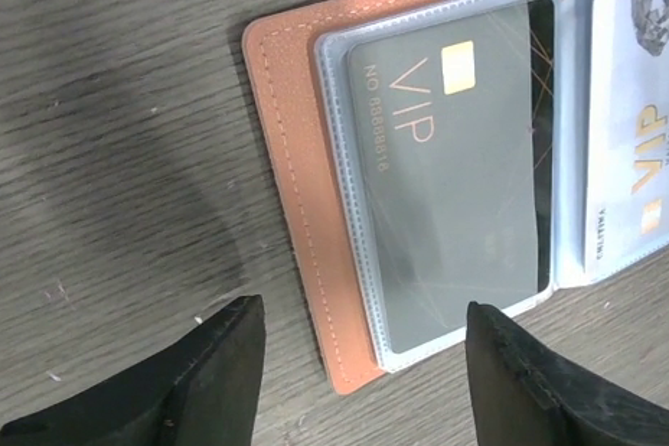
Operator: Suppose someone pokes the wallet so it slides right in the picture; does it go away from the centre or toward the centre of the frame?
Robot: Away from the centre
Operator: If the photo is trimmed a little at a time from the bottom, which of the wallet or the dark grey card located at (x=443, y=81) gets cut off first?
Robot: The wallet
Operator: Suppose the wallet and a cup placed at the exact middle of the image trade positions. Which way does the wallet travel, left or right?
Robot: Left
